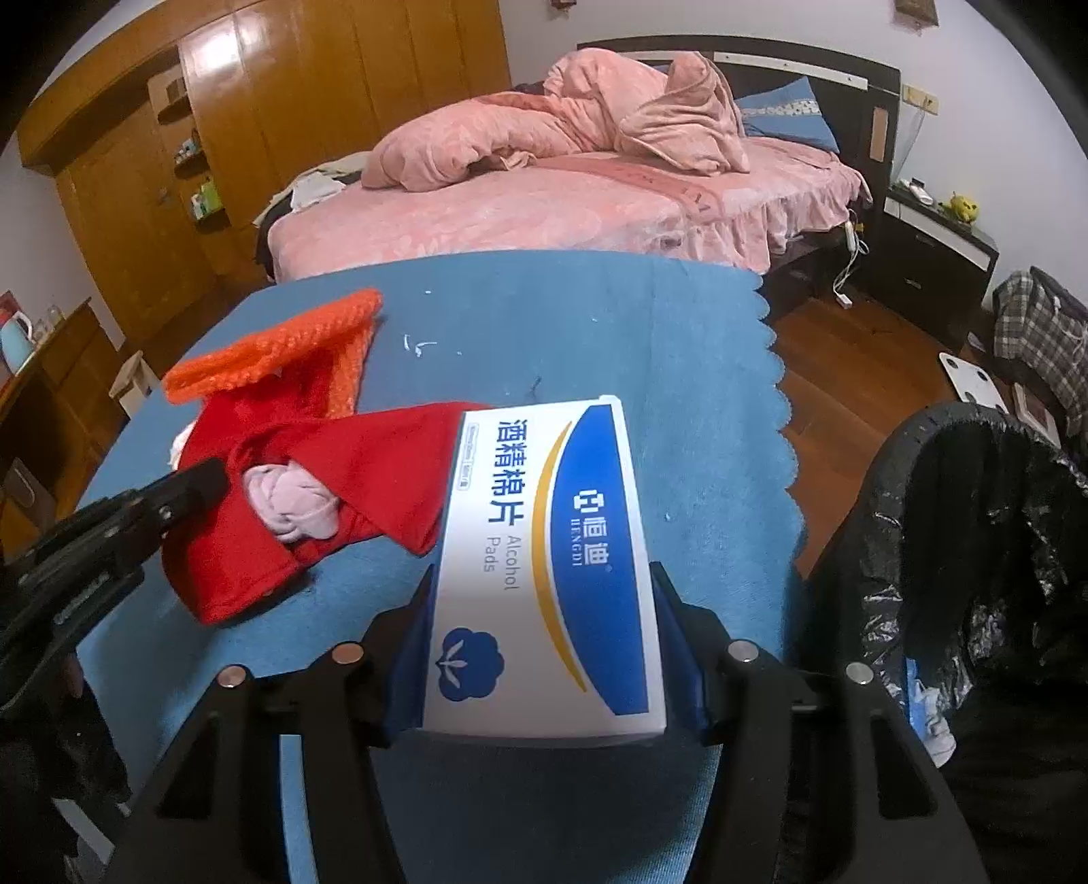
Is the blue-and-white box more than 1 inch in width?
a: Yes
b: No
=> a
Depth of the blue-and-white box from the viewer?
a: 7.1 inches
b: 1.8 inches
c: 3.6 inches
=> c
